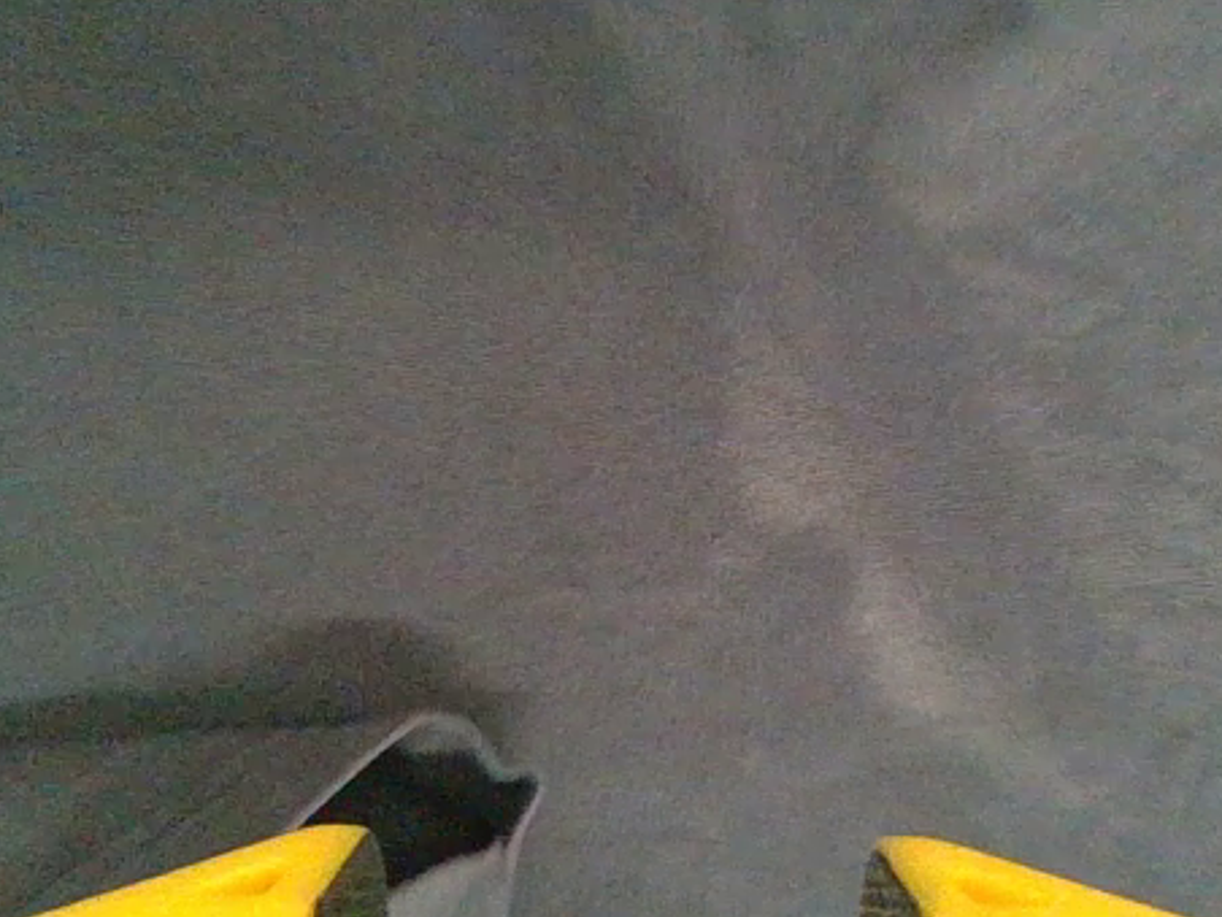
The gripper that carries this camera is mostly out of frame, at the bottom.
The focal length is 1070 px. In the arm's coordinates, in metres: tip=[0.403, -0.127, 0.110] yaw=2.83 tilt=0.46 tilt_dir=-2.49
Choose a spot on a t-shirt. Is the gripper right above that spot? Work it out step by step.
T-shirt: at (431, 802)
Where the gripper would land: (471, 650)
Gap right in the image: about -0.008 m
Gap up in the image: about -0.022 m
Image right, in the arm's axes = (cos(yaw), sin(yaw)) = (cos(2.83), sin(2.83)) = (-0.952, 0.307)
Image up, in the arm's axes = (-sin(yaw), cos(yaw)) = (-0.307, -0.952)
Move = gap right * image right + gap up * image up = -0.008 * (-0.952, 0.307) + (-0.022) * (-0.307, -0.952) = (0.014, 0.018) m
Goal = tip + move = (0.403, -0.127) + (0.014, 0.018) = (0.417, -0.109) m
Distance to move = sqrt(0.014^2 + 0.018^2) = 0.023 m
Lined up (within 0.02 m)? 0.023 >= 0.02, so no
